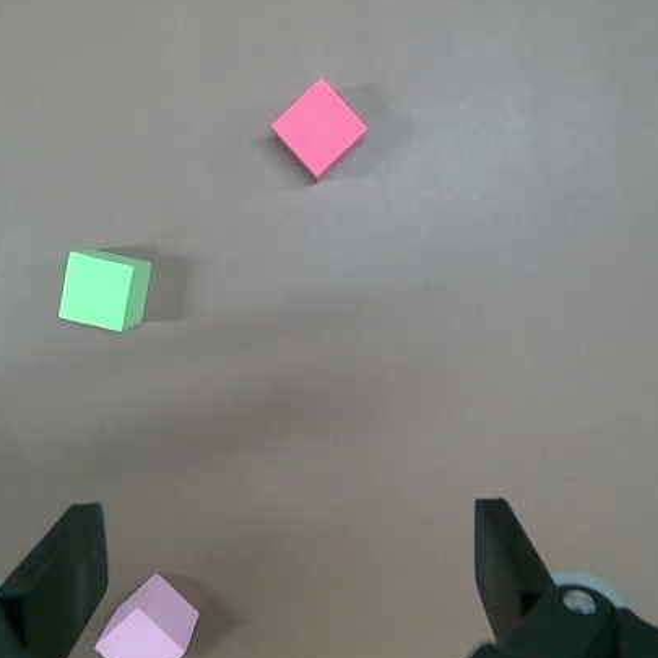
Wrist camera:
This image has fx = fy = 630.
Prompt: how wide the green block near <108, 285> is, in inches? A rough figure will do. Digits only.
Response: 3

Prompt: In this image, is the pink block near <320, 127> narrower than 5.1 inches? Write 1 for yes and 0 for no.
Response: 1

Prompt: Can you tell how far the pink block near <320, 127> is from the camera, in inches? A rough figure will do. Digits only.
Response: 21

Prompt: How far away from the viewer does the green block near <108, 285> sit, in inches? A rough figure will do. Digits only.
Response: 22

